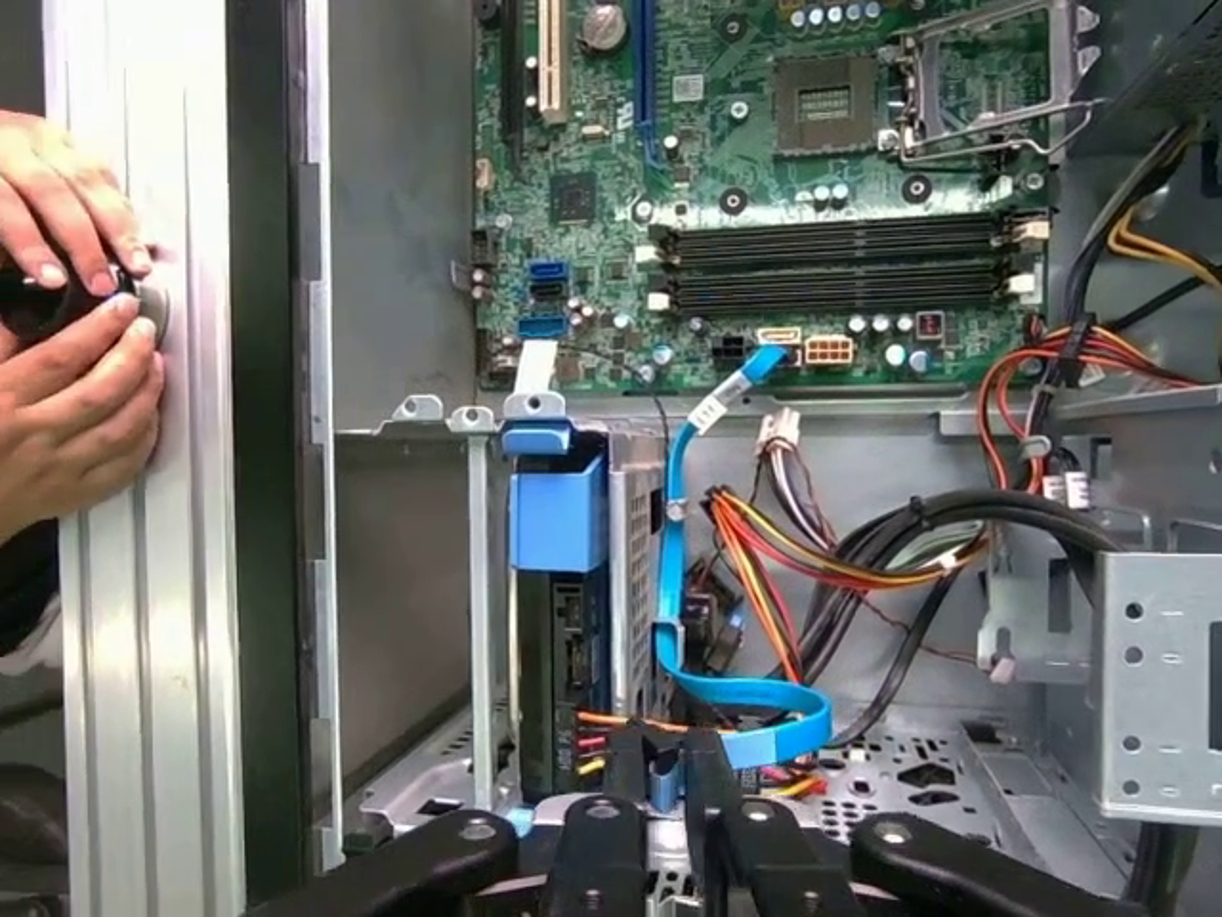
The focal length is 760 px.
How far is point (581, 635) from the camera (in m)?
0.20
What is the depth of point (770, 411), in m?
0.33
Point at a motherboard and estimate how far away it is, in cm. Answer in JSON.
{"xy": [711, 180], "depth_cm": 32.8}
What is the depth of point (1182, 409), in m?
0.20
